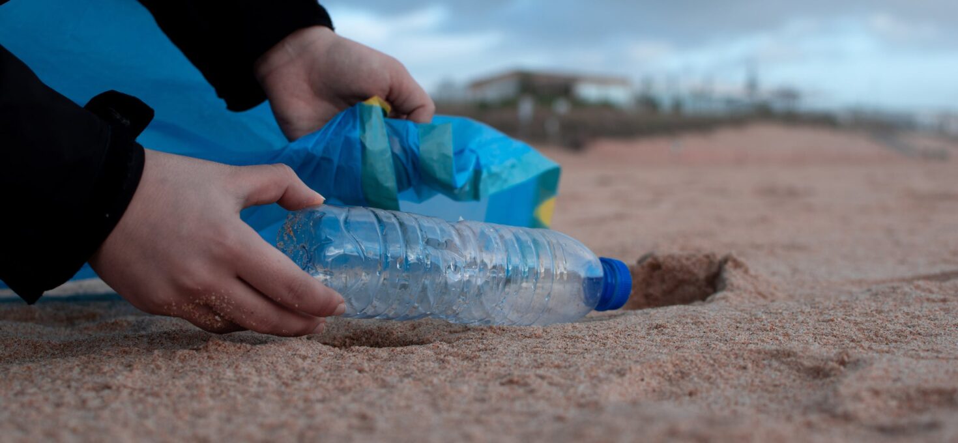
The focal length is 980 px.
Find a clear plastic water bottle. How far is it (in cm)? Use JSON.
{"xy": [450, 268], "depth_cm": 56.8}
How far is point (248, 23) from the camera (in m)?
0.567
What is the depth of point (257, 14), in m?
0.569
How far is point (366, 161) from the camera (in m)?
0.555
